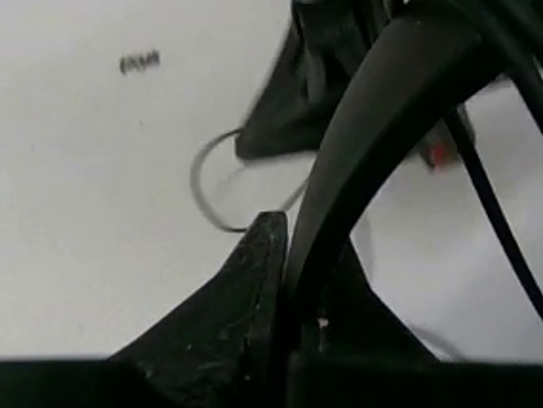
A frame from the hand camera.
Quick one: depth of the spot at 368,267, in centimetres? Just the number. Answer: 48.0
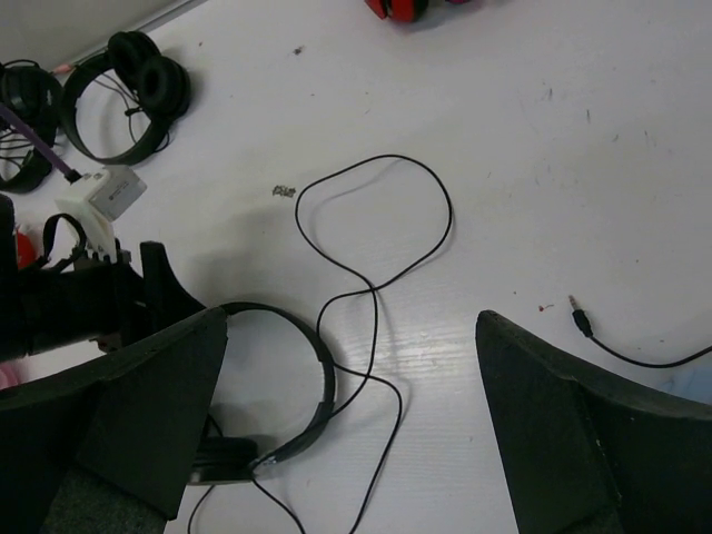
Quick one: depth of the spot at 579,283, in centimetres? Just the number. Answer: 31.9
